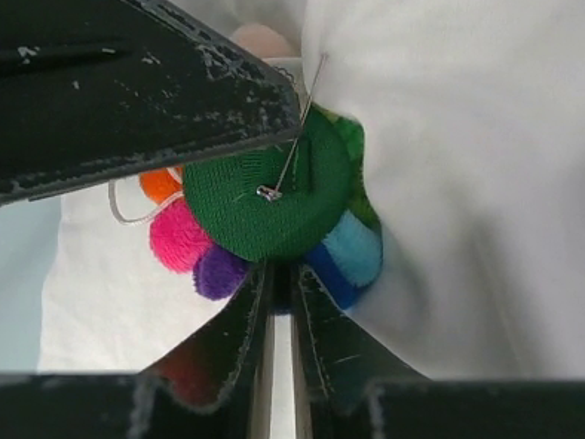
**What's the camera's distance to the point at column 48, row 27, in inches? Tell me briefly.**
In camera coordinates, the point at column 48, row 27 has a depth of 4.0in.

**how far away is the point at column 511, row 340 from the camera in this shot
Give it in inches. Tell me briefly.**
The distance from the camera to the point at column 511, row 340 is 5.0in.

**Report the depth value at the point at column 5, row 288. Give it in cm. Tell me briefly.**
From where the picture was taken, the point at column 5, row 288 is about 25.2cm away.

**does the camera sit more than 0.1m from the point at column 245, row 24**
Yes

